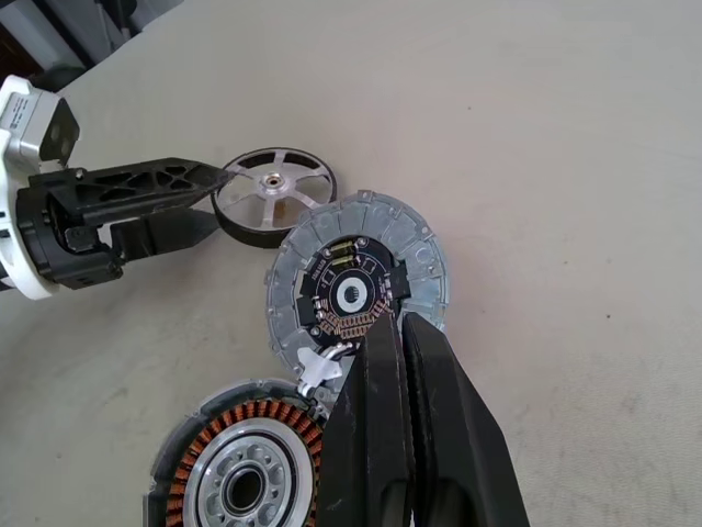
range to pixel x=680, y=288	8 inches.
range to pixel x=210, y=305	11 inches.
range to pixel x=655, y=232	9 inches.
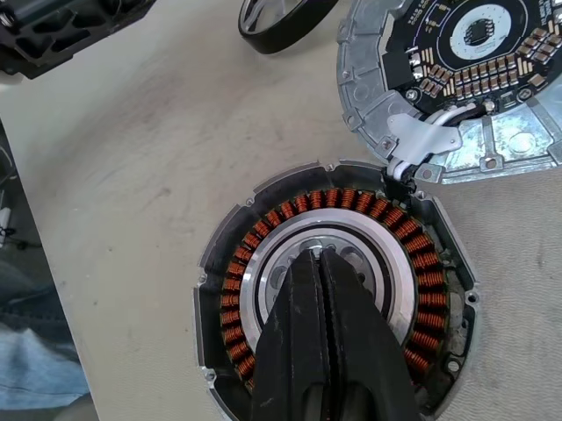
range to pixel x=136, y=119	10 inches.
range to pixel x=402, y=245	4 inches.
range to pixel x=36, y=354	35 inches.
